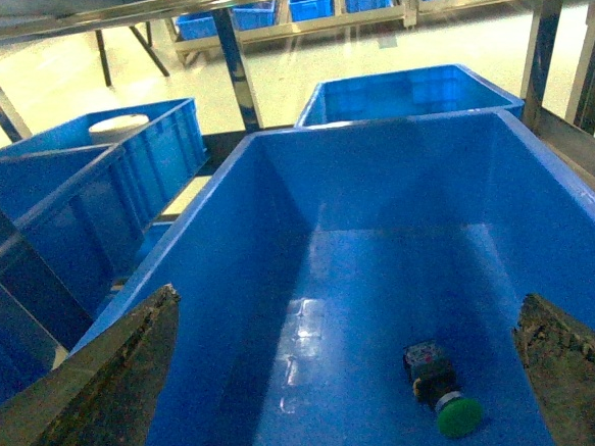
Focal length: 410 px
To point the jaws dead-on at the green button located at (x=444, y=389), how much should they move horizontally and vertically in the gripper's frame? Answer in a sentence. Before approaching the green button located at (x=444, y=389), the arm must first move 102 mm right and 232 mm down.
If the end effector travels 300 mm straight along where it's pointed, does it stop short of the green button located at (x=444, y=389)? no
